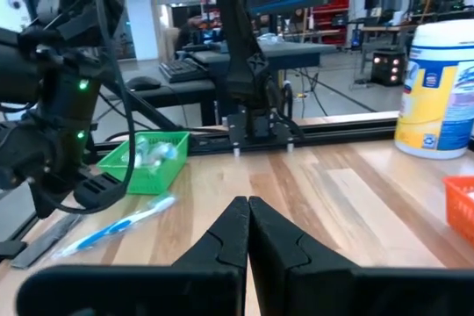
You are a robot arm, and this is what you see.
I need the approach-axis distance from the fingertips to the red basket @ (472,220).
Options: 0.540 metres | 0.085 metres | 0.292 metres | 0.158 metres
0.158 metres

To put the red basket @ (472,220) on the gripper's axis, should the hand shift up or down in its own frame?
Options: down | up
down

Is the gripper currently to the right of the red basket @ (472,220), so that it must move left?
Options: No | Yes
No

